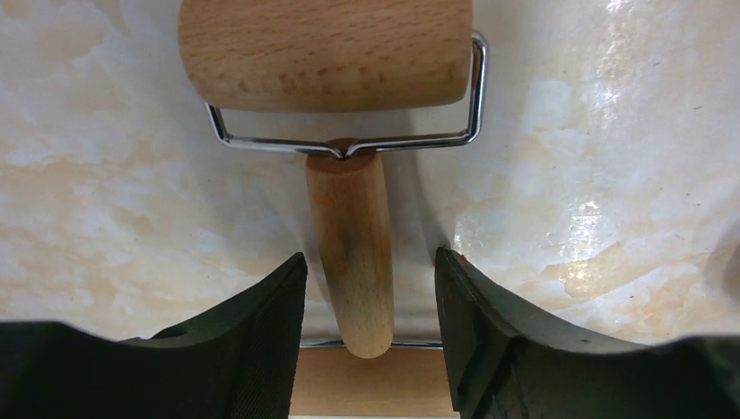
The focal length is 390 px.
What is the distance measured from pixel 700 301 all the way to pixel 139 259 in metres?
0.23

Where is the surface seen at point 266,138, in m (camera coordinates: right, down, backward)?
(-0.032, -0.022, -0.122)

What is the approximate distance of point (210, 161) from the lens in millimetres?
128

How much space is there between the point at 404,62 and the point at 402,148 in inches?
1.67

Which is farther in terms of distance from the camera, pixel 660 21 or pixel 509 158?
pixel 509 158

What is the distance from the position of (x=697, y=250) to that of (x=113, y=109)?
0.21 meters

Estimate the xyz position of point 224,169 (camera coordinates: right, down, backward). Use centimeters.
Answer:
(-4.8, -1.3, -13.0)

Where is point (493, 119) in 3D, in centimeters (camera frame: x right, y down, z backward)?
(3.7, -2.7, -11.4)

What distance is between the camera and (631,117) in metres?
0.11

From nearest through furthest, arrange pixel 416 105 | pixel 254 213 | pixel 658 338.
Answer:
pixel 416 105 → pixel 254 213 → pixel 658 338

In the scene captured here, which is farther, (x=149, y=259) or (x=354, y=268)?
(x=149, y=259)

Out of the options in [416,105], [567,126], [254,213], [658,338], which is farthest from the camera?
[658,338]

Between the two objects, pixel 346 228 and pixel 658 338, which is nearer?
pixel 346 228

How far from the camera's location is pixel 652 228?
0.446ft

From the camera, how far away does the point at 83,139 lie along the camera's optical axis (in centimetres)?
12.5

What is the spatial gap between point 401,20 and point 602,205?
0.327 feet

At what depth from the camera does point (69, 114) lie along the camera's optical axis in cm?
12.0

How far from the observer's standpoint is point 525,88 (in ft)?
0.35

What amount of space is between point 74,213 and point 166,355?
0.13 m

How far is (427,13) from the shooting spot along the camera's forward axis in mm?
73

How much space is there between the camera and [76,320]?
0.19m

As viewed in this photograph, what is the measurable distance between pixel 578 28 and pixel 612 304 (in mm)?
120

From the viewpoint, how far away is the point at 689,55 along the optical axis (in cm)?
9.9
